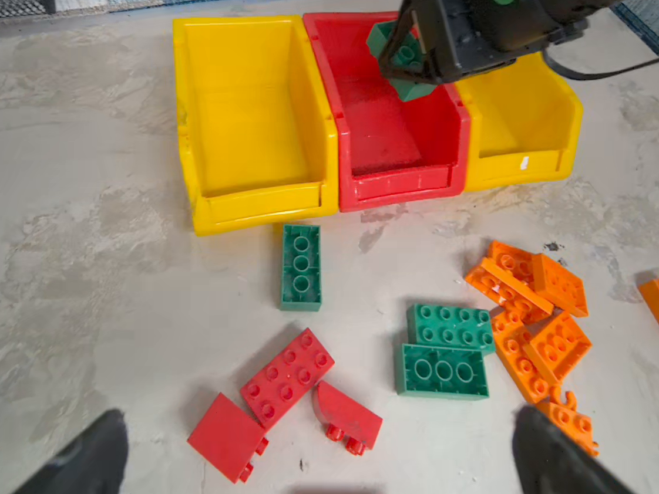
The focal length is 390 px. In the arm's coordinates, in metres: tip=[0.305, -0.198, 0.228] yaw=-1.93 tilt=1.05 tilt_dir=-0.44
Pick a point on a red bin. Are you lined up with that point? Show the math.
Red bin: pixel (387, 144)
Spot straight below the gripper: (275, 457)
Error right in the image ~ 0.103 m
Error up in the image ~ 0.261 m
Image right, in the arm's axes = (cos(yaw), sin(yaw)) = (cos(-1.93), sin(-1.93)) = (-0.352, -0.936)
Image up, in the arm's axes = (-sin(yaw), cos(yaw)) = (0.936, -0.352)
Move = error right * image right + error up * image up = 0.103 * (-0.352, -0.936) + 0.261 * (0.936, -0.352) = (0.208, -0.188) m
New position = tip + move = (0.305, -0.198) + (0.208, -0.188) = (0.513, -0.386) m
Distance to move = sqrt(0.208**2 + (-0.188)**2) = 0.280 m
Lined up (within 0.02 m)? 0.280 >= 0.02, so no
